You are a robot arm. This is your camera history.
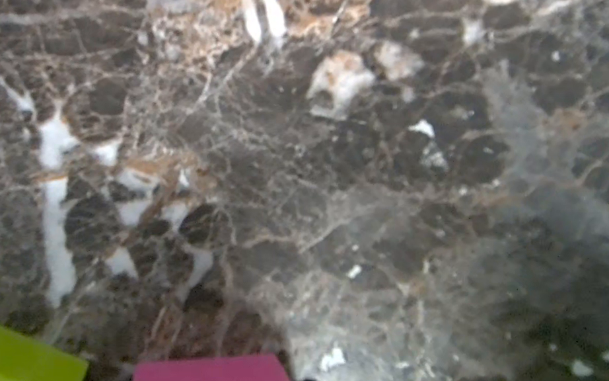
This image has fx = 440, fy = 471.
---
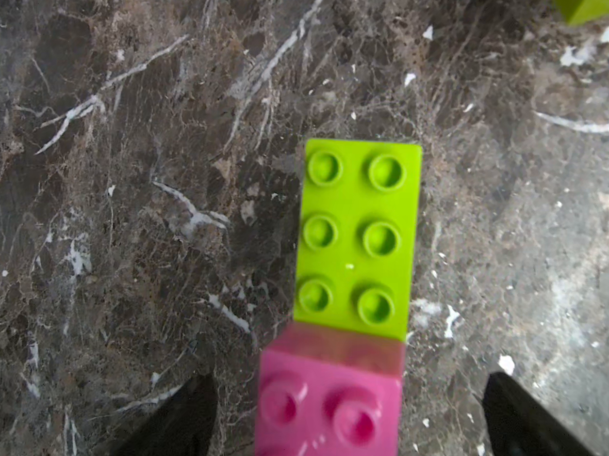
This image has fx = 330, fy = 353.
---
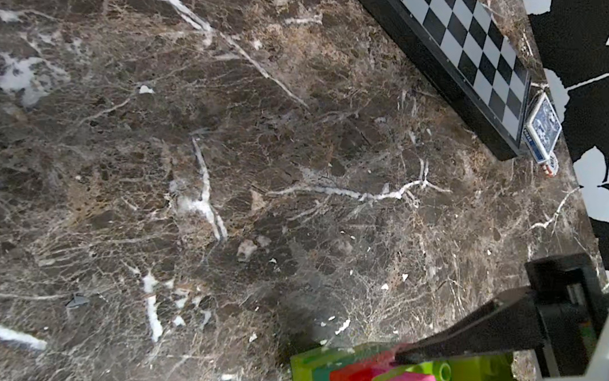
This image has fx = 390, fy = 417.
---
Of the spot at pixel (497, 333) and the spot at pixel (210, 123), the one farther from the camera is the spot at pixel (210, 123).
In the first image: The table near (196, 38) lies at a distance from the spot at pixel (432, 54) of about 2.2 in.
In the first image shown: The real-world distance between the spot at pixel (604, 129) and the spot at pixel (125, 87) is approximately 4.6 in.
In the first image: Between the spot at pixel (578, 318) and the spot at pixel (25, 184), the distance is 5.2 in.
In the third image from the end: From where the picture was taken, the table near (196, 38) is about 3.8 in away.
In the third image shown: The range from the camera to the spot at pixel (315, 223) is 13.0 in.
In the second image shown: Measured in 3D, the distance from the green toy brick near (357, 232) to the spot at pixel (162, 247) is 8.6 in.
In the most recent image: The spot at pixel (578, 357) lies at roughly 5.7 in from the camera.
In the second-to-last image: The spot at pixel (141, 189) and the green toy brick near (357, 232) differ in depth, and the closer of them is the green toy brick near (357, 232).
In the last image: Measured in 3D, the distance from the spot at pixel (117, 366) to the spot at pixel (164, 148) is 5.2 in.
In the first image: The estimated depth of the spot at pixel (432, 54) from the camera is 4.5 in.
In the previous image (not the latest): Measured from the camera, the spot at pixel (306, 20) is 8.5 in away.
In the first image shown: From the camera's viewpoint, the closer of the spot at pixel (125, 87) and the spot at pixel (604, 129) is the spot at pixel (125, 87).
